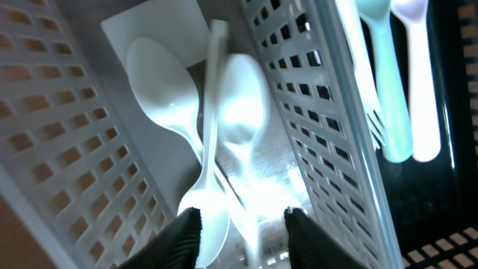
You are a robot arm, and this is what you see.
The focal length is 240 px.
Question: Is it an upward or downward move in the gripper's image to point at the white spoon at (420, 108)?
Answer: up

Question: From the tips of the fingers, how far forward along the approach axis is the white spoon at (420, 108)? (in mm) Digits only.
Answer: 93

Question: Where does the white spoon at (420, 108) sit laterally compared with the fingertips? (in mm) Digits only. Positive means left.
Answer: -130

